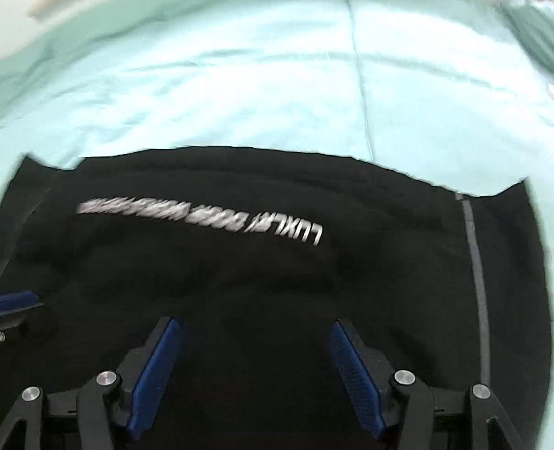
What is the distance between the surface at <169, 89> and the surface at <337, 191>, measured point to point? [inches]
~10.5 inches
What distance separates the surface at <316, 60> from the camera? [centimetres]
~31.1 centimetres
